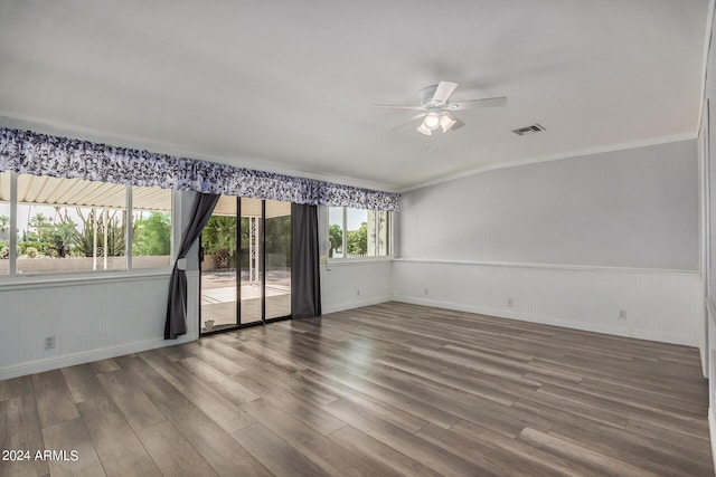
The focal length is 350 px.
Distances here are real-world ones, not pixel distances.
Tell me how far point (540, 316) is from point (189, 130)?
538 cm

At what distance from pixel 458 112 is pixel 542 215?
101 inches

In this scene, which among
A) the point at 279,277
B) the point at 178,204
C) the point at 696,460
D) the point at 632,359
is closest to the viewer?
the point at 696,460

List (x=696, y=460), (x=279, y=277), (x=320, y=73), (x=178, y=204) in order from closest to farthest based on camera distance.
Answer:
1. (x=696, y=460)
2. (x=320, y=73)
3. (x=178, y=204)
4. (x=279, y=277)

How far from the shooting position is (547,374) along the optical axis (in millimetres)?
3244

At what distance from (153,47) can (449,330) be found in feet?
14.8

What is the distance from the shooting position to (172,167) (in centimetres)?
412

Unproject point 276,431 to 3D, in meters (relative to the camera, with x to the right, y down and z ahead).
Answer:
(-0.54, 1.29, 2.31)

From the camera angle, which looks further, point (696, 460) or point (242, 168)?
point (242, 168)

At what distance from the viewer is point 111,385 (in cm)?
305

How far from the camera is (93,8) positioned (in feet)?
6.96

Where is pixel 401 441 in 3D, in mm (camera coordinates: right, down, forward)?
(272, 1285, 2184)

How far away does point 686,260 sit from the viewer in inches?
168

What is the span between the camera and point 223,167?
15.0 ft

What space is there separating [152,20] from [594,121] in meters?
4.43

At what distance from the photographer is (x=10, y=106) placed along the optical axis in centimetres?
307

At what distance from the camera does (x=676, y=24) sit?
2.38 meters

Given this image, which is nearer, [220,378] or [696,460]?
[696,460]

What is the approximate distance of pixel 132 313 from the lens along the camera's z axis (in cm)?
396

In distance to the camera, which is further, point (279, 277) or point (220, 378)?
point (279, 277)

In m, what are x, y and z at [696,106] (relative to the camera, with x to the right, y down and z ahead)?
(3.49, -1.36, 3.57)

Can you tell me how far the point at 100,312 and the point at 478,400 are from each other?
3.90m

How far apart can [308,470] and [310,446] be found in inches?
9.0
